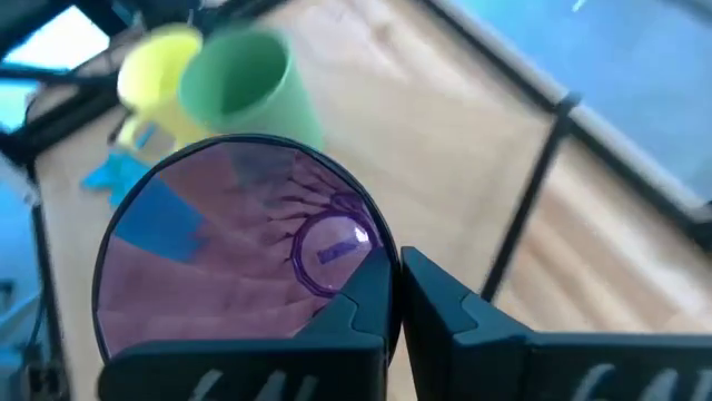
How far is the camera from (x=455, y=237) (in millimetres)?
301

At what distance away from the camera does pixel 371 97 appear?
14.81 inches

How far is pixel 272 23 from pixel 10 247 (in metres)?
0.591

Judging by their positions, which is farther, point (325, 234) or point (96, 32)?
point (96, 32)

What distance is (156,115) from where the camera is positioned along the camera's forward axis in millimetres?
322

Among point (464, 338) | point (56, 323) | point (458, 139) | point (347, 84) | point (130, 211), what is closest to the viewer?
point (464, 338)

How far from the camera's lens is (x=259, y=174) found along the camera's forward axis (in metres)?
0.128

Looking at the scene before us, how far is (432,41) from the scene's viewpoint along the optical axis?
590 mm

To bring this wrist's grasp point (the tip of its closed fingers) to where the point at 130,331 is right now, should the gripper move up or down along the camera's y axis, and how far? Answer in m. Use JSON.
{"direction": "down", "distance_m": 0.025}

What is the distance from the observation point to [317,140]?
1.096 ft

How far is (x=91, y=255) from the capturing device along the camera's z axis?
558 mm

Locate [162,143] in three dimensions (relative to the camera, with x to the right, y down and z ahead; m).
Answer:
(-0.208, -0.060, 0.371)

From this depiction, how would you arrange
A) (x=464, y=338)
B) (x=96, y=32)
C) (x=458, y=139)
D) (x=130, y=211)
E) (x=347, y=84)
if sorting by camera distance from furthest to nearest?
(x=96, y=32) > (x=347, y=84) > (x=458, y=139) > (x=130, y=211) > (x=464, y=338)

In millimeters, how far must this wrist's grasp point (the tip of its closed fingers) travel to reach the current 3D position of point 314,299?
43

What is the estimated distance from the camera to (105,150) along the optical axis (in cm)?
64.6

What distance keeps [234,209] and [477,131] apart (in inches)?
10.37

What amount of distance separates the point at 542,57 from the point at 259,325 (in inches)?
71.04

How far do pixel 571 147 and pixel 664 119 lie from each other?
127.3 cm

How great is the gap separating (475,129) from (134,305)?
11.86 inches

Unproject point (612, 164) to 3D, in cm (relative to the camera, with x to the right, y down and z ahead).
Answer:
(30.6, -4.5, 43.9)

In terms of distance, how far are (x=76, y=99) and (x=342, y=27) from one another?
1.759 ft

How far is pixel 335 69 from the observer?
1.320 ft

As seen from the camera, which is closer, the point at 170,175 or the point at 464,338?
the point at 464,338

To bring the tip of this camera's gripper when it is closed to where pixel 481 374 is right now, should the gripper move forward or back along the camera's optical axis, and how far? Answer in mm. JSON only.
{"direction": "back", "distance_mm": 61}

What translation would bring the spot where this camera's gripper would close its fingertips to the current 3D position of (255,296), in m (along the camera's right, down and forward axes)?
(-0.051, 0.017, 0.026)

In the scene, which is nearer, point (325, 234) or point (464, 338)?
point (464, 338)

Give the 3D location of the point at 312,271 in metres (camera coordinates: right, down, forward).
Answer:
(-0.019, 0.026, 0.137)
